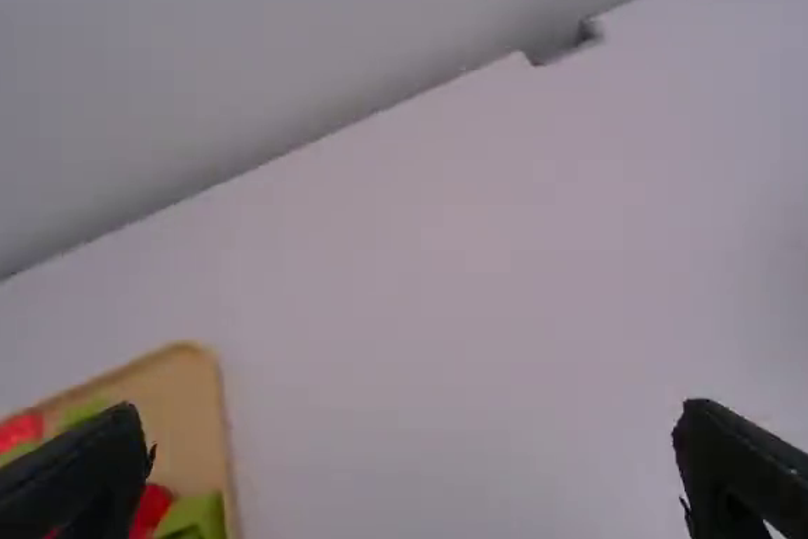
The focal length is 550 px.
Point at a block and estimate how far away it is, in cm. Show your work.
Pixel: (191, 535)
Edges: (156, 531), (224, 528)
Size in the image = sqrt((224 - 156)^2 + (531 - 528)^2) = 68 px
Real size ≈ 3.8 cm
Depth = focal length * real size / size in the image = 550 * 3.8 / 68 = 30.7 cm
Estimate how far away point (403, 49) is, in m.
0.484
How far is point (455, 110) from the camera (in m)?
0.476
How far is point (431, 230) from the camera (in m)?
0.417
